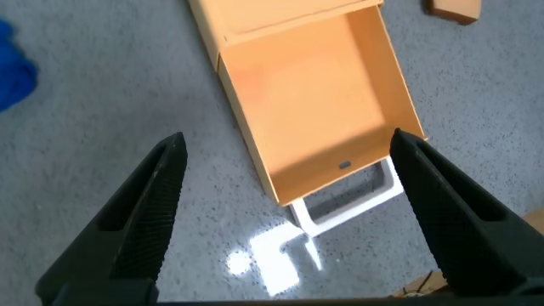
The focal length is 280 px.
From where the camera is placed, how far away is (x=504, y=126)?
1.390 ft

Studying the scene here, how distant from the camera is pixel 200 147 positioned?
327mm

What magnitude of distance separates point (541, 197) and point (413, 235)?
9.46 inches

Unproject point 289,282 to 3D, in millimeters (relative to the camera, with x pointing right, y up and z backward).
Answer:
(28, -162, -339)

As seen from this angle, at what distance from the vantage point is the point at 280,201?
0.293 metres

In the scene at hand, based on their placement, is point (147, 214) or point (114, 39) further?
point (114, 39)

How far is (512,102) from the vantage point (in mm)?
430

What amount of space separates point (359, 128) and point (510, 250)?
31.7cm

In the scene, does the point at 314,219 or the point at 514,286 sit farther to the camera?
the point at 314,219

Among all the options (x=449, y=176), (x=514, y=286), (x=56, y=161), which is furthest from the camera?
(x=56, y=161)

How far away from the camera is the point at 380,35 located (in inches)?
12.85

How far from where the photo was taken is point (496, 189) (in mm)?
413

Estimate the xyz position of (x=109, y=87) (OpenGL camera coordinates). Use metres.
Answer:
(-0.179, 0.073, -0.310)

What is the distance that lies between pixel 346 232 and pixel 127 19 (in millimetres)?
376

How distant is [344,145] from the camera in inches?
14.36

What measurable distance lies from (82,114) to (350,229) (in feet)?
1.155

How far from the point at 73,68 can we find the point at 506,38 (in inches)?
24.39

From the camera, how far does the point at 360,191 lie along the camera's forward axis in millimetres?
366

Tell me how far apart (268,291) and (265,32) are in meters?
0.295

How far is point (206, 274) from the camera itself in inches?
12.57

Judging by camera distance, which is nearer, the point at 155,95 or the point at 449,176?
the point at 449,176

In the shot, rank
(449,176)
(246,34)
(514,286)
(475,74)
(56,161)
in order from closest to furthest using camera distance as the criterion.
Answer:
(514,286) < (449,176) < (246,34) < (56,161) < (475,74)

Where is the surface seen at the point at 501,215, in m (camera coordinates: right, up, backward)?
(0.065, -0.018, -0.075)
